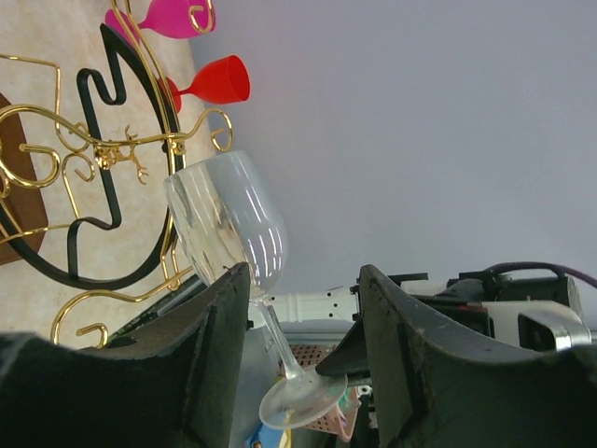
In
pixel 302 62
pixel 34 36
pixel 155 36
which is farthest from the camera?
pixel 302 62

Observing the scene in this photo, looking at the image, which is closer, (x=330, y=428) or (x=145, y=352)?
(x=145, y=352)

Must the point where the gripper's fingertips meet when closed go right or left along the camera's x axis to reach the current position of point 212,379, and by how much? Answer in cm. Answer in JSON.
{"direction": "left", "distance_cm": 2.4}

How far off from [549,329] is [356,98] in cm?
66.7

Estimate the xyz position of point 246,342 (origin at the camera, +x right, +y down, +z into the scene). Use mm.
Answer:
(-141, 293, 910)

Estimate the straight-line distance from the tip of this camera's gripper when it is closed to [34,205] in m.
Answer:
0.457

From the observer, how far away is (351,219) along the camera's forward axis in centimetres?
88.2

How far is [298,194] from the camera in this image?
35.58 inches

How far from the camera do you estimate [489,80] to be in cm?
71.3

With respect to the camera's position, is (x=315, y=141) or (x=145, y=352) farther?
(x=315, y=141)

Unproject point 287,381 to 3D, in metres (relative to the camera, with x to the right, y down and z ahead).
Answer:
(-0.011, 0.116, 0.268)

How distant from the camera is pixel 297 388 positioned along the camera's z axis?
0.857ft

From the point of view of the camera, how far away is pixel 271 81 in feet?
2.769

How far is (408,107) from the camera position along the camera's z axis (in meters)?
0.772

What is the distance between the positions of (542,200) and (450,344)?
826mm

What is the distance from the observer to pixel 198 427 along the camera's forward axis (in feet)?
0.270

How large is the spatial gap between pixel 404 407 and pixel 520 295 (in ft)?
0.946

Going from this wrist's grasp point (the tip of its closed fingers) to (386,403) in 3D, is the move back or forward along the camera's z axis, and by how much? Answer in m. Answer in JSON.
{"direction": "back", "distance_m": 0.046}

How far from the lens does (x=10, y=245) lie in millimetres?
403

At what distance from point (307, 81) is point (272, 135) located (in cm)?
14.8

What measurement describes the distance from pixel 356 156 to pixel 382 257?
25.0 cm

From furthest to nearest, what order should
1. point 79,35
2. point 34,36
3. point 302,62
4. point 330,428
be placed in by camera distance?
point 330,428, point 302,62, point 79,35, point 34,36

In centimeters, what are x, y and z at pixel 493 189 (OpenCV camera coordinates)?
(40.5, -7.4, 76.8)

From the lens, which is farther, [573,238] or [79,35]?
[573,238]

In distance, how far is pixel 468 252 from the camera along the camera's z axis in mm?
821

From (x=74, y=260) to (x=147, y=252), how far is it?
10.64 inches

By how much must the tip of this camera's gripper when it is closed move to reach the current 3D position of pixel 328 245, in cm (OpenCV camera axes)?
(6.3, 3.4, 76.9)
